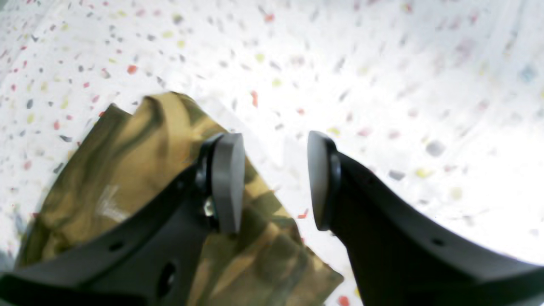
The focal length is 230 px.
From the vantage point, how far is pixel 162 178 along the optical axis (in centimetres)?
23.9

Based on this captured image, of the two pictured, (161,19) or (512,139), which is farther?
(161,19)

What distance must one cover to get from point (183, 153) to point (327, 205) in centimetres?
18.8

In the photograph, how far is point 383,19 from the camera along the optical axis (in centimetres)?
22.6

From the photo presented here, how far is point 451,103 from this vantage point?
19.2 centimetres

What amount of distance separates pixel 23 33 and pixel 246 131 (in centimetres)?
45.6

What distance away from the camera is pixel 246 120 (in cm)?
23.3

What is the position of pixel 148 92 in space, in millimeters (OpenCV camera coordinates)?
(-147, -72, 276)

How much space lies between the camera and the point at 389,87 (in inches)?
8.20

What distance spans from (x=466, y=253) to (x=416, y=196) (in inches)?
5.80

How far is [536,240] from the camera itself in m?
0.155

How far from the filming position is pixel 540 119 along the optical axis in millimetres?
175

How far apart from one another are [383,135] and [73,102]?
0.377m

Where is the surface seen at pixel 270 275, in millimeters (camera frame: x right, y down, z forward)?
(-1, 97, 185)

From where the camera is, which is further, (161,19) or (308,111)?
(161,19)

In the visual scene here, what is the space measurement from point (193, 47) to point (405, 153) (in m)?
0.256

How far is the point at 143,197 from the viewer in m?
0.239

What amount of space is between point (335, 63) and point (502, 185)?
0.541ft

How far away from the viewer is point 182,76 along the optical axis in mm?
270

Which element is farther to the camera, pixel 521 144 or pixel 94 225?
pixel 94 225

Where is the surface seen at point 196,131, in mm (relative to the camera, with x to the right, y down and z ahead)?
(-79, -23, 242)
